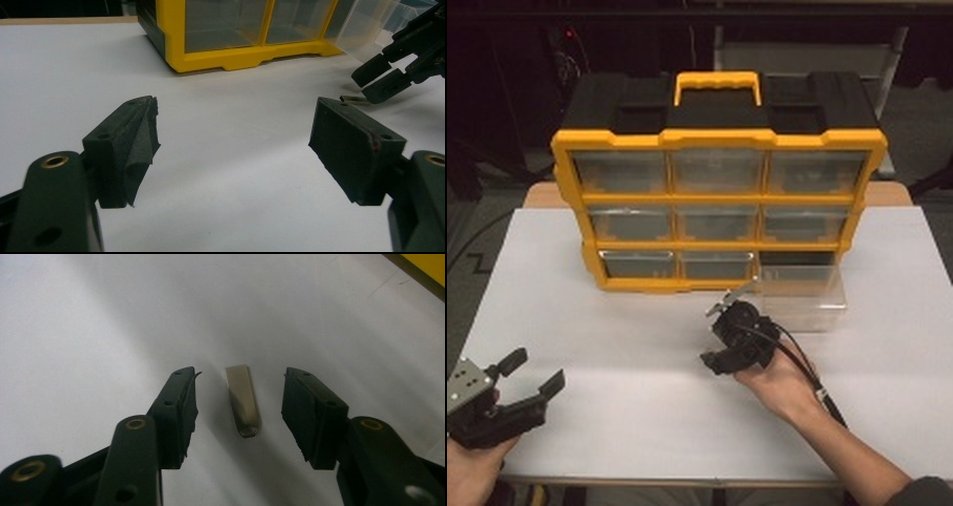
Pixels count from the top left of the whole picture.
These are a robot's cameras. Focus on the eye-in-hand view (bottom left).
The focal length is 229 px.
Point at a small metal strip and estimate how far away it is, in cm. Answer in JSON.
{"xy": [243, 402], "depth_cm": 12.2}
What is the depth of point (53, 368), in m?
0.136
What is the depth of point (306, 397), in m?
0.081
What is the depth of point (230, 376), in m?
0.126
